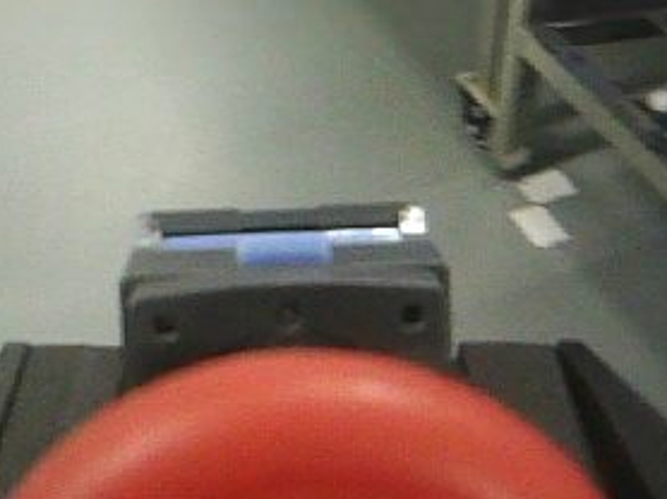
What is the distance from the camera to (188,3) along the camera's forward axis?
6.401ft

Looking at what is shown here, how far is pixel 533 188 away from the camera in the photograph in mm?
1648

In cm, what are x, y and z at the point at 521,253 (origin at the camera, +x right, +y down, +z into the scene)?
(24.5, 0.3, 156.7)

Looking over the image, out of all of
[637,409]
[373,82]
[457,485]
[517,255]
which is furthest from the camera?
[373,82]

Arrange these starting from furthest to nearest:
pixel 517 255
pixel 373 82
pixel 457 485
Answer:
pixel 373 82, pixel 517 255, pixel 457 485

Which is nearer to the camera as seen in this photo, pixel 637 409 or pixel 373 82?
pixel 637 409

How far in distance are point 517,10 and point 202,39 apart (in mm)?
617

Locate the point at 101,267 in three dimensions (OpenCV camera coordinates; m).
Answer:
(-0.302, 0.023, 1.551)

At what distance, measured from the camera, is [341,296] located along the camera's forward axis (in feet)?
0.374

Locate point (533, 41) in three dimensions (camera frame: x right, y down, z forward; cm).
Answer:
(24.6, -25.5, 144.6)

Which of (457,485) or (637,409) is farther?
(637,409)

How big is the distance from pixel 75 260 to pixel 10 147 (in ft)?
0.840

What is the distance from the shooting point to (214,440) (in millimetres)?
79

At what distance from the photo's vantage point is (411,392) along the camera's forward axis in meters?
0.081

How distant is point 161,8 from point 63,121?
1.009ft

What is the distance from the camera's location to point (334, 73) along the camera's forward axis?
1822mm

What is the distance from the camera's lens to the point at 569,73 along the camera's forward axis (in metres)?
1.399

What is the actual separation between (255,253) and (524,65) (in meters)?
1.436

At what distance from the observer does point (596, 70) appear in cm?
139.4

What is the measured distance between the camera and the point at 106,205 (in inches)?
64.18

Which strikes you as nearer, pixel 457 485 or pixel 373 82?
pixel 457 485

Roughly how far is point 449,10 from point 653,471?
1.883 m

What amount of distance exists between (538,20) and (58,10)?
866 millimetres
